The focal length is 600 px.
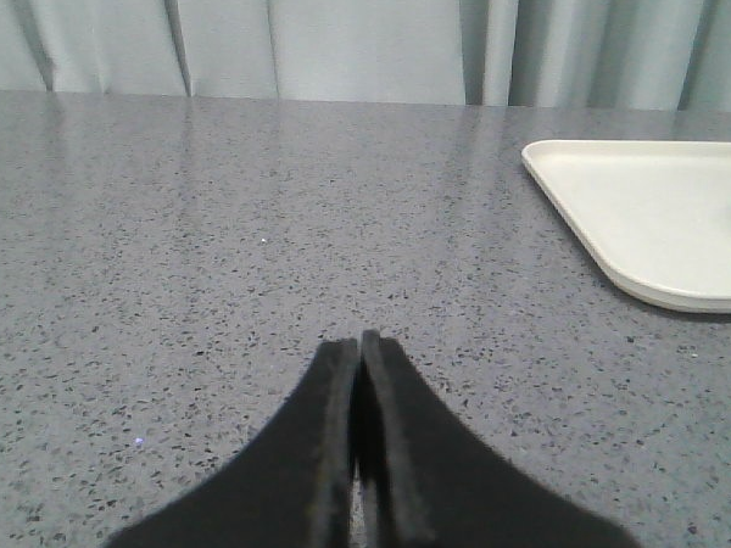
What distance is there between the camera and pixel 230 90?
0.583m

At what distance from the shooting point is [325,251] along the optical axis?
0.312m

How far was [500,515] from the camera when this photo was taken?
64 mm

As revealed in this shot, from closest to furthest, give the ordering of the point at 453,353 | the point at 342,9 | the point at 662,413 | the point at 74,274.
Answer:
1. the point at 662,413
2. the point at 453,353
3. the point at 74,274
4. the point at 342,9

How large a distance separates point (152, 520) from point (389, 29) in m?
0.555

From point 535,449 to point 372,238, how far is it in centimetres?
15.9

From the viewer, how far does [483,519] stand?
0.064m

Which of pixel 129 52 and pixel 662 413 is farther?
pixel 129 52

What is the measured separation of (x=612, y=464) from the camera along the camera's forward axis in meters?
0.194

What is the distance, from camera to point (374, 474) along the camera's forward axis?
0.295 ft

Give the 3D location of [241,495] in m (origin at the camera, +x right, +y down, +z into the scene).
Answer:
(-0.014, 0.024, 0.068)

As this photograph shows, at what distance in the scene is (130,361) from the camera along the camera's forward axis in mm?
230

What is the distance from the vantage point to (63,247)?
308 millimetres

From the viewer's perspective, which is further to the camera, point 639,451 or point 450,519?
point 639,451

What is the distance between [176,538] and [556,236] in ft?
0.998

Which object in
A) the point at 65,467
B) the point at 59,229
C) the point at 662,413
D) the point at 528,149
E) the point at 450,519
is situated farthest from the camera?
the point at 528,149

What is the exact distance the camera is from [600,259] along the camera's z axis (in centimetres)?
28.9

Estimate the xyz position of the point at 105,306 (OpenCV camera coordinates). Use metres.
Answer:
(-0.113, 0.014, 0.261)

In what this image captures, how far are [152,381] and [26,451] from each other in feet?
0.145

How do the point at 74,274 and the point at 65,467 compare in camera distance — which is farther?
the point at 74,274

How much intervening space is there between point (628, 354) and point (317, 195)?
20.7cm

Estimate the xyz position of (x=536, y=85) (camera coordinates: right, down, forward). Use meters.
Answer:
(0.171, -0.188, 0.593)

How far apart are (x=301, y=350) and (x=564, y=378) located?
0.101 metres
